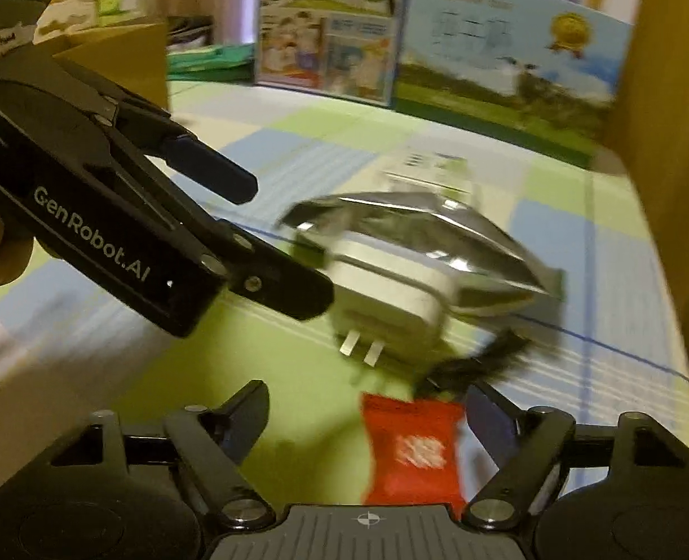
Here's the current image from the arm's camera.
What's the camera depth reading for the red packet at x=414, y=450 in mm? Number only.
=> 174
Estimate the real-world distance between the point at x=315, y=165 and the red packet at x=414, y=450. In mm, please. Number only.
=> 291
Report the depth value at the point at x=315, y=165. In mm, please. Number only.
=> 392
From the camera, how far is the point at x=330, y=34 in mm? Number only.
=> 510
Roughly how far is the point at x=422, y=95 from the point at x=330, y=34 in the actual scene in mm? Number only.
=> 154
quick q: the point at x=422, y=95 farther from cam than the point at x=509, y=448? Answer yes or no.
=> Yes.
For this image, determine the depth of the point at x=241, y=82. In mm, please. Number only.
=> 612
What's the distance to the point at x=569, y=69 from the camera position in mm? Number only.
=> 402
